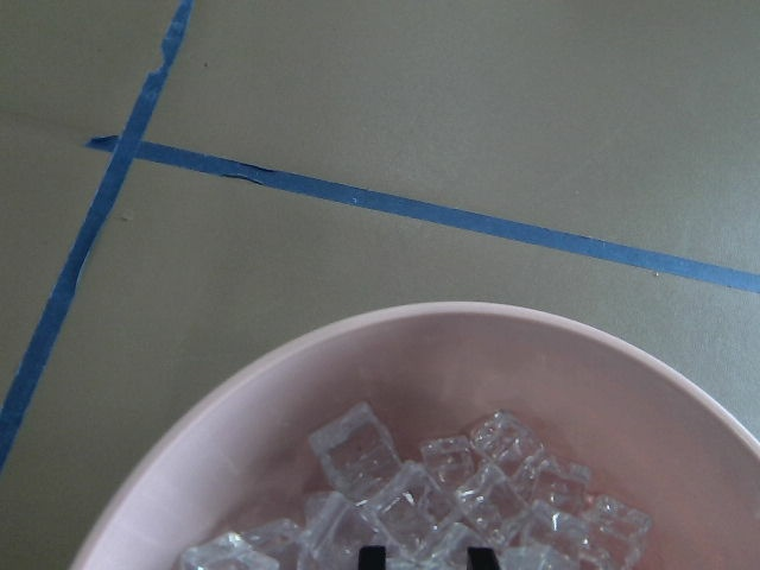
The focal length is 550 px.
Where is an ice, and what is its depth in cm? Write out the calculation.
Position in the image: (354, 450)
Endpoints: (336, 421), (379, 487)
Span in pixels = √((379 - 336)² + (487 - 421)²) = 79 px
Real span ≈ 2.8 cm
Distance from the camera = focal length × real span / span in pixels = 550 × 2.8 / 79 = 19.5 cm
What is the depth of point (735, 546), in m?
0.16
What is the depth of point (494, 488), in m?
0.20
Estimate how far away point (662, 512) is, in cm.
18.3
